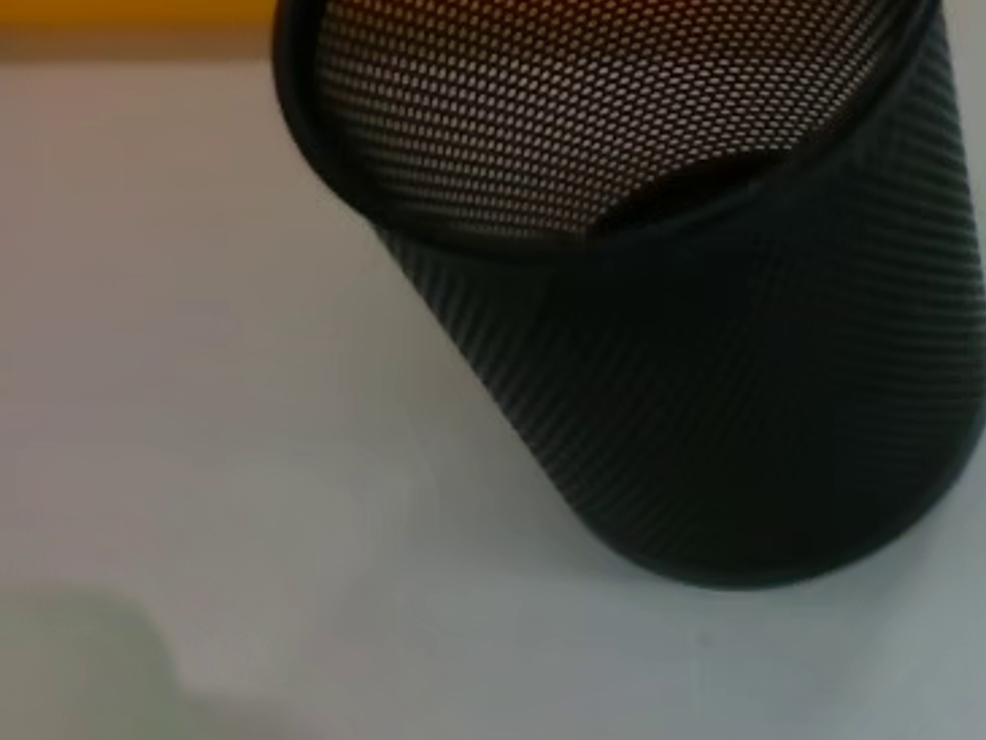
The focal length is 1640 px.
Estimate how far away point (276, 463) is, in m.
0.29
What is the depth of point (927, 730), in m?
0.24
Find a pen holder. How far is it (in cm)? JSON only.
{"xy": [611, 49], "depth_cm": 26.0}
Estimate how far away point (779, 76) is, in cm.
27.0
